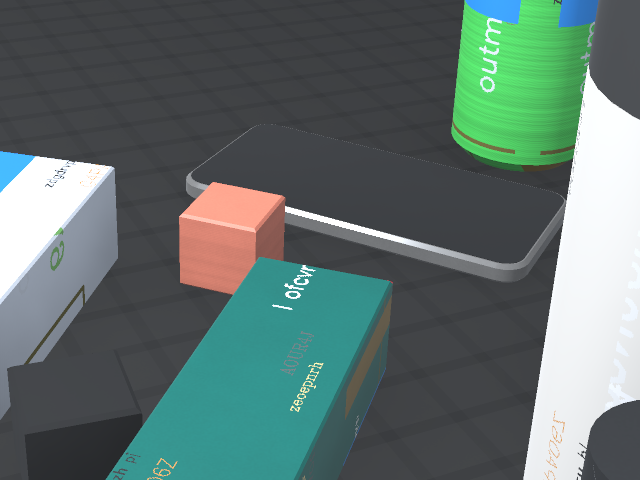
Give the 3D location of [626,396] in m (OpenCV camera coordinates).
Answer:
(0.061, 0.031, 0.252)

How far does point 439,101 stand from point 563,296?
365mm

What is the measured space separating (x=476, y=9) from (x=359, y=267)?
0.430ft

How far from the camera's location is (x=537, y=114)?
536 millimetres

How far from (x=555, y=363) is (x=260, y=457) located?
0.087 m

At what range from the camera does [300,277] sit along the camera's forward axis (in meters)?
0.400

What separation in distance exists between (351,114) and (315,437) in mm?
296

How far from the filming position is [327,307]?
38.5 centimetres

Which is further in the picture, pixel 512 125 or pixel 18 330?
pixel 512 125

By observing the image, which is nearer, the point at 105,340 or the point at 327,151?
the point at 105,340

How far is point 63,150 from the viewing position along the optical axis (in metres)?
0.555

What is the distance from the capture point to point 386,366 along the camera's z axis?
0.420 metres

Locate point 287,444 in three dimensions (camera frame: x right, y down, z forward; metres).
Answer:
(-0.008, 0.053, 0.326)

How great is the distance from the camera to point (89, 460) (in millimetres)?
344

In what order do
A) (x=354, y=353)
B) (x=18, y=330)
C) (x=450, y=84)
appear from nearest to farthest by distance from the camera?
(x=354, y=353), (x=18, y=330), (x=450, y=84)

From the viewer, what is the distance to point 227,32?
2.280 feet

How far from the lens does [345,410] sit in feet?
1.183

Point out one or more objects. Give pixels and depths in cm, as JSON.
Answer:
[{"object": "cube", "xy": [229, 236], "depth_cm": 44.3}]
